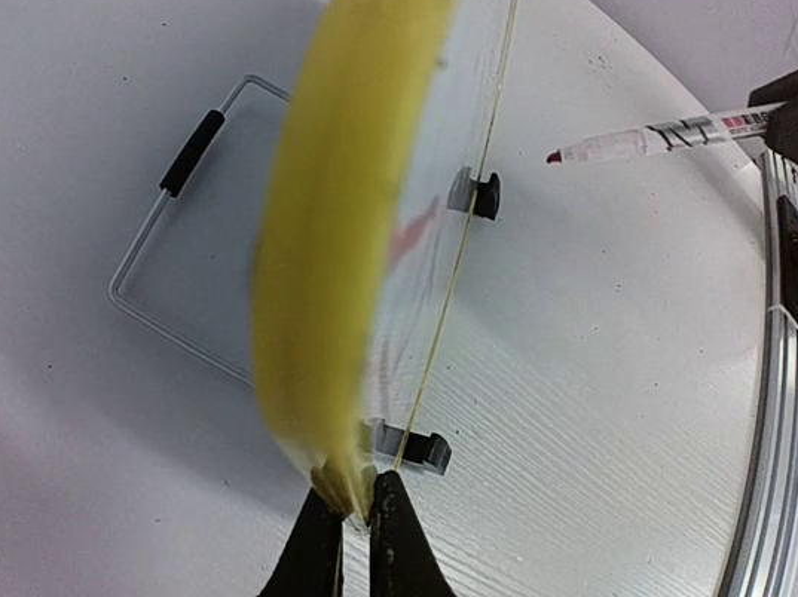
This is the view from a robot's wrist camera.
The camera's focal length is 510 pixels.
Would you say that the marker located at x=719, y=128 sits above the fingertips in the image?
yes

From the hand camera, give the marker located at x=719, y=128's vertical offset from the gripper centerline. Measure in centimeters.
up: 5.9 cm

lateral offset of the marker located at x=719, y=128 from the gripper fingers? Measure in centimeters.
right: 11.9 cm

